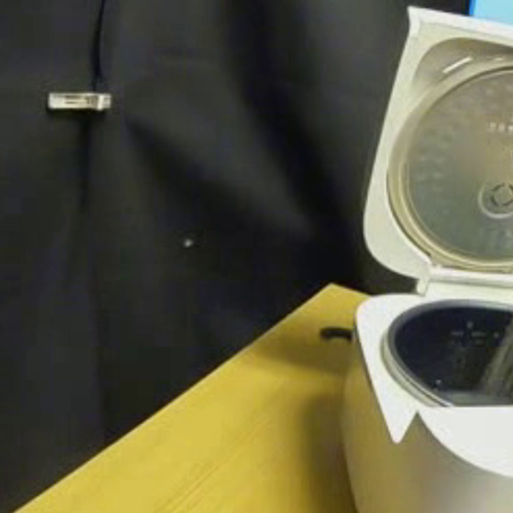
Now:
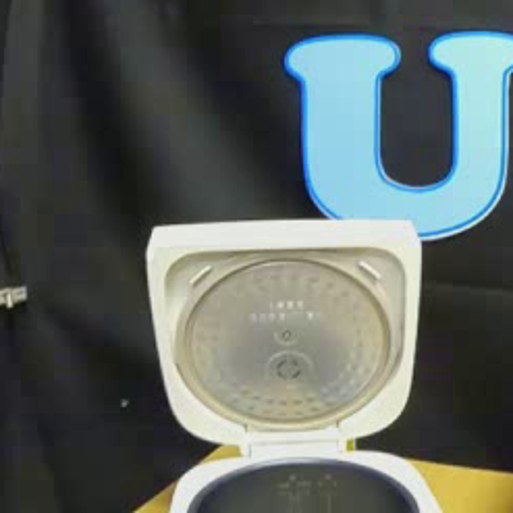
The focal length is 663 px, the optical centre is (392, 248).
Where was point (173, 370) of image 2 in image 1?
[381, 178]
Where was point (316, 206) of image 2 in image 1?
hidden
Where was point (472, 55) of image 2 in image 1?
out of view
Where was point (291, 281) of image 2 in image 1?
out of view
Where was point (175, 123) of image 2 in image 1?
out of view
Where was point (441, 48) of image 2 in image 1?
out of view
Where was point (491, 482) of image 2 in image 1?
out of view
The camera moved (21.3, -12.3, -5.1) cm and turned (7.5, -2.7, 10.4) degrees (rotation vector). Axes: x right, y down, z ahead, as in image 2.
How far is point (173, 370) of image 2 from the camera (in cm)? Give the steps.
Match in image 1: (381, 178)
Lens distortion: too large to triangulate
Depth by eye ≈ 58.2 cm
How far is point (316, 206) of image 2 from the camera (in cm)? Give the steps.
Match in image 1: hidden, so can't triangulate
Depth by eye ≈ 93.5 cm
